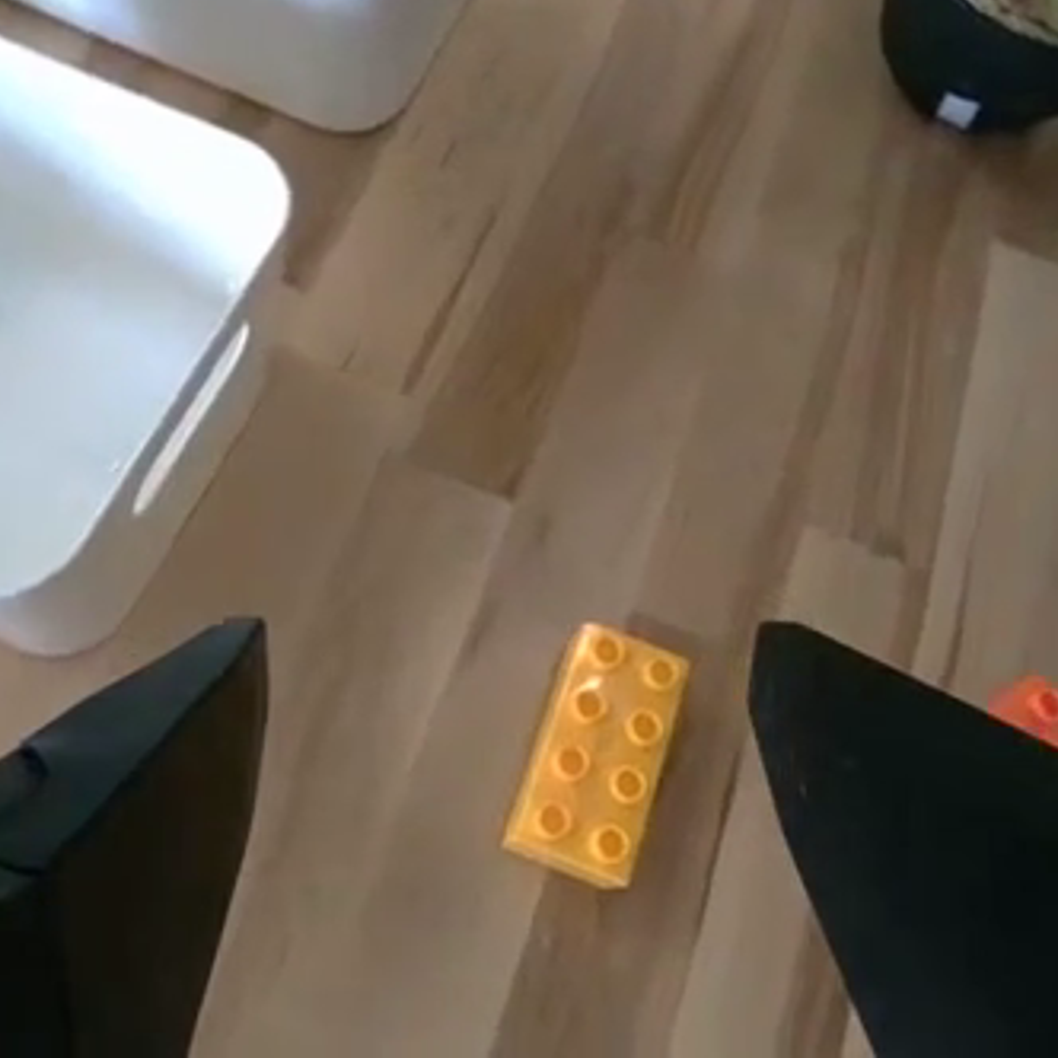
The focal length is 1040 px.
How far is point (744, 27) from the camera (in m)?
0.41
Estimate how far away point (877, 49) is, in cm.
41.7
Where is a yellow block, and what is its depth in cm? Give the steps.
Pixel: (603, 747)
Edges: (562, 870), (637, 640)
Apparent size = √((637 - 562)² + (870 - 640)²) = 242 px
Physical size ≈ 6.4 cm
Distance = focal length × physical size / apparent size = 1040 × 6.4 / 242 = 27.5 cm
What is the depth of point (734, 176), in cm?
38.2
